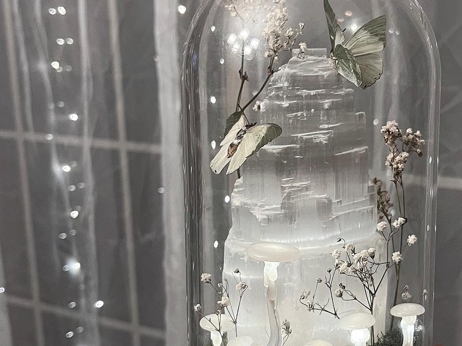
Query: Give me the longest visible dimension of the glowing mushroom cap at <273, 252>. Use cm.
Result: 2.9 cm
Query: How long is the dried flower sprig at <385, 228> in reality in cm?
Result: 11.1 cm
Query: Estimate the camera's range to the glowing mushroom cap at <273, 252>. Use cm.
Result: 49.9 cm
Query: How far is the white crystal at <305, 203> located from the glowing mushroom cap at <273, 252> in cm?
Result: 3.4 cm
